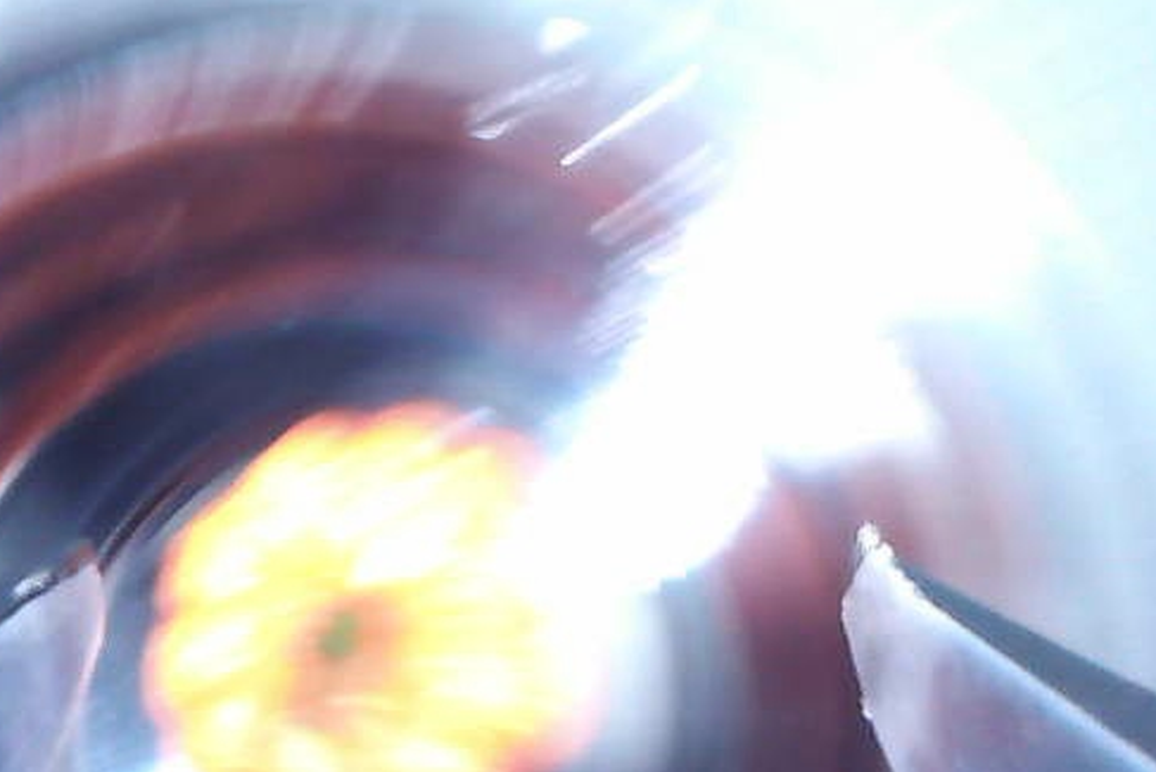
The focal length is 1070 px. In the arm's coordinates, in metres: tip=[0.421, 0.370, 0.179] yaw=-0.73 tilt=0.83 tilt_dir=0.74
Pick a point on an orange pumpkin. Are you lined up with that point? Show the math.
Orange pumpkin: at (338, 666)
Where the gripper would land if it went straight down: (437, 654)
Offset right in the image ≈ -0.016 m
Offset up in the image ≈ -0.002 m
Image right, in the arm's axes = (cos(yaw), sin(yaw)) = (cos(-0.73), sin(-0.73)) = (0.745, -0.667)
Image up, in the arm's axes = (-sin(yaw), cos(yaw)) = (0.667, 0.745)
Move = offset right × image right + offset up × image up = -0.016 × (0.745, -0.667) + (-0.002) × (0.667, 0.745) = (-0.013, 0.009) m
Target = tip + move = (0.421, 0.370) + (-0.013, 0.009) = (0.408, 0.379) m
Length of the move = √((-0.013)² + 0.009²) = 0.016 m
Lined up (within 0.02 m)? 0.016 < 0.02, so yes
